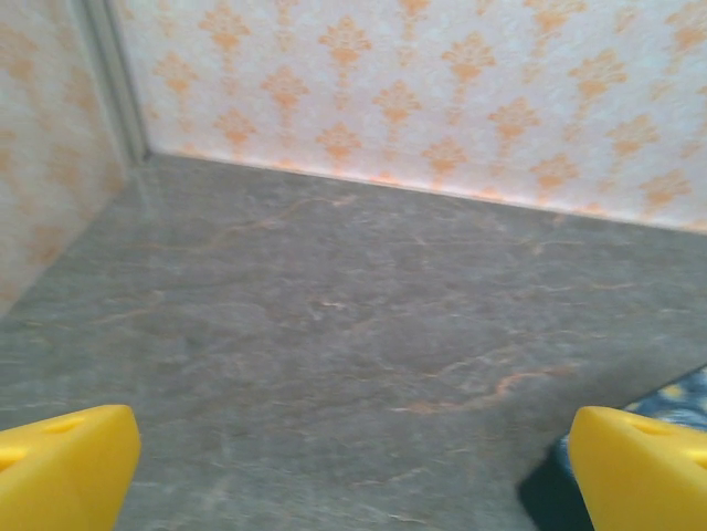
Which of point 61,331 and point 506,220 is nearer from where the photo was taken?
point 61,331

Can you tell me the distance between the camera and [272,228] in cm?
50.0

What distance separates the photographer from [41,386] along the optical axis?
1.126 feet

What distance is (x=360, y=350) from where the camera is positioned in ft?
1.276

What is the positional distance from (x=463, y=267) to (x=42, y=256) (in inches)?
18.63

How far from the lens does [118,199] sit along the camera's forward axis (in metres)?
0.518

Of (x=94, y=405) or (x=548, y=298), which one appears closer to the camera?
(x=94, y=405)

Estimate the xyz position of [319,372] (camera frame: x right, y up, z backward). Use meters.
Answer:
(-0.024, -0.090, -0.370)

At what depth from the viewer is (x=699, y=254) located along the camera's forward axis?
1.705 ft

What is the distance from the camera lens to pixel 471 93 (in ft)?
1.676

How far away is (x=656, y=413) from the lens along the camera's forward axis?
280 millimetres

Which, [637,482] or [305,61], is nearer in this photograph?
[637,482]

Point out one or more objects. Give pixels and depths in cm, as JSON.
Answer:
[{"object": "box", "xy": [663, 399], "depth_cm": 28.7}]

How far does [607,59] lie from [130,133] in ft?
1.935

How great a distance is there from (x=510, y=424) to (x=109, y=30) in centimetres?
59.4

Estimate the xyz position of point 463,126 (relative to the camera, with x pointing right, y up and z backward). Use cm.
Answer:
(14.4, 17.4, -53.9)

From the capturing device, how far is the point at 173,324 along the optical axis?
0.394m

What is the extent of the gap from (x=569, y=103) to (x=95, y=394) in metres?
0.566
